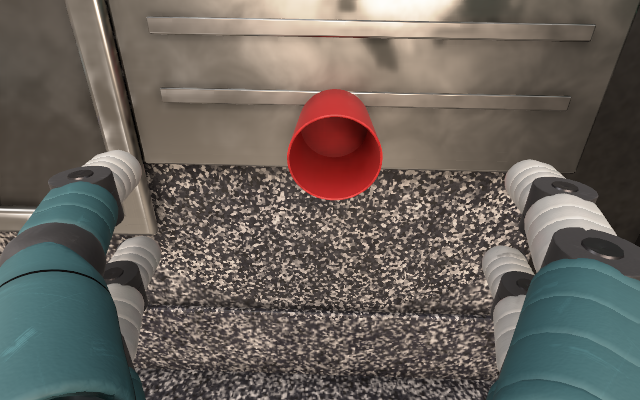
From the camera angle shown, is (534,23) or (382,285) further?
(382,285)

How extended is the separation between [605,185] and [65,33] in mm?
1765

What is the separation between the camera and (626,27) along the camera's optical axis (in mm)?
341

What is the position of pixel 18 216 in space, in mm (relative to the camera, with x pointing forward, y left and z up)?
(449, 390, -21)

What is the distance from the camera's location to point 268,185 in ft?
1.477

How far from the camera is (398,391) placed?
570 millimetres

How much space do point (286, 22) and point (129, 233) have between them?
1.081 feet

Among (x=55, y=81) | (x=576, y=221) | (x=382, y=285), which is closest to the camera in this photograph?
(x=576, y=221)

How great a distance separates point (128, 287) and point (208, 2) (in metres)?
0.320

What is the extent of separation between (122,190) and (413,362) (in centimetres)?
58.0

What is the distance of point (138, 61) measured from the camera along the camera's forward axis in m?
0.368

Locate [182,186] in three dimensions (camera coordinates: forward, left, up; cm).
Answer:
(45.4, 18.0, 1.8)

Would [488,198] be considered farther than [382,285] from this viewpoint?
No

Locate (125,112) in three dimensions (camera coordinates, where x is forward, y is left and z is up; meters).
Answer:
(0.386, 0.216, 0.097)

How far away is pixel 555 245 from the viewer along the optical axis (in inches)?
2.89

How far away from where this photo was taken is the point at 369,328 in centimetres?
54.2

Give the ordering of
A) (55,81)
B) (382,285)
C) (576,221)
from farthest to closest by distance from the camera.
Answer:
(382,285) > (55,81) > (576,221)

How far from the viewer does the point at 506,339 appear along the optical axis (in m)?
0.101

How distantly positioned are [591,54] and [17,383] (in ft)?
1.548

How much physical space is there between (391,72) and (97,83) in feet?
1.023

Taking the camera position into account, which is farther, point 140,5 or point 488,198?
point 488,198

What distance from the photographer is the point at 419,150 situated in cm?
40.4

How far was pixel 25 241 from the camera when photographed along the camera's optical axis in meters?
0.071
